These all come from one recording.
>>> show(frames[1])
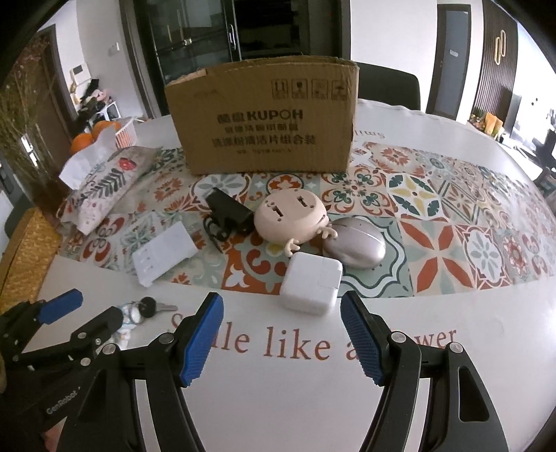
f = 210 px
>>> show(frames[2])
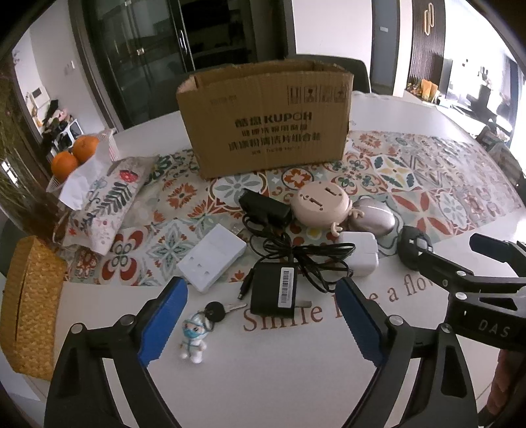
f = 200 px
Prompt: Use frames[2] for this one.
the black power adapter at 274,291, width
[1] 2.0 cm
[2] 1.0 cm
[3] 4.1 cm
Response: 3

